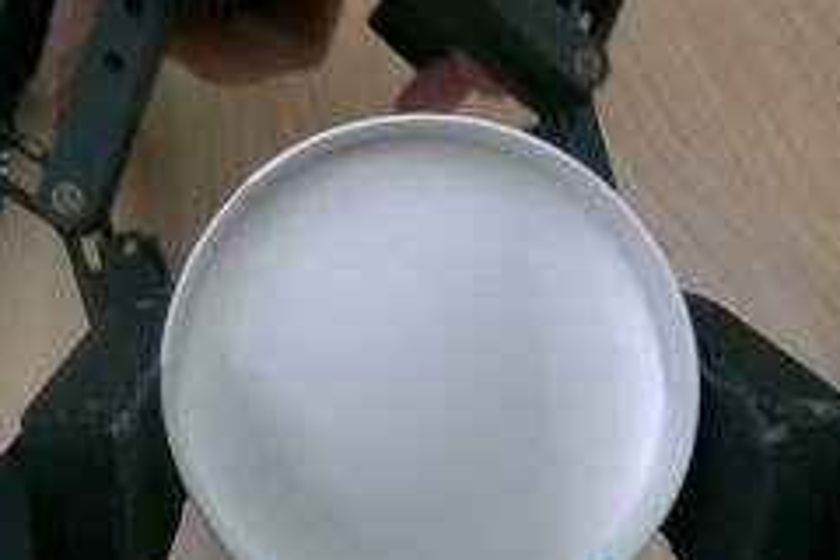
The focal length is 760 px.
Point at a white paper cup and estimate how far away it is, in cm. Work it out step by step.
Position in the image: (432, 351)
Opposite edges: (162, 381), (694, 381)
Apparent size = 694 - 162 = 532 px
Physical size ≈ 5.4 cm
Depth = focal length * physical size / apparent size = 760 * 5.4 / 532 = 7.7 cm
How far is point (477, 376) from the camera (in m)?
0.078
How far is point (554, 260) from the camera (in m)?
0.079
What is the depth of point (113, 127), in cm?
12.3
